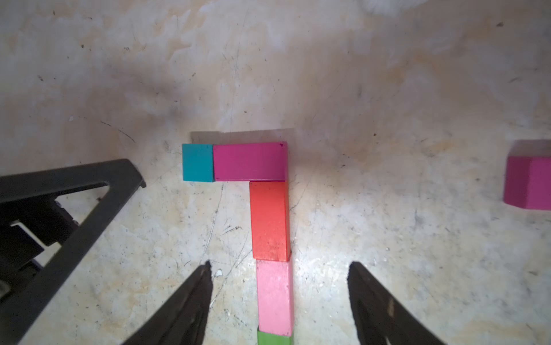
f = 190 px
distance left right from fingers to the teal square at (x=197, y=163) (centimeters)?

Left 7.1 cm

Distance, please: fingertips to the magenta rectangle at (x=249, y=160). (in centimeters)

9.0 cm

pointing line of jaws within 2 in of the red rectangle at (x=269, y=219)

Yes

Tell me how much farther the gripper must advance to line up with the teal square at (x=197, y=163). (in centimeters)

9.2 cm

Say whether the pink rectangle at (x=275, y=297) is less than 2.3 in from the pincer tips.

No

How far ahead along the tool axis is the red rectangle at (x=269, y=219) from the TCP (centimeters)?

6.4 cm

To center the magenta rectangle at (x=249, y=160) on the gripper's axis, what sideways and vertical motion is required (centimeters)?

Left 2.3 cm, up 2.3 cm

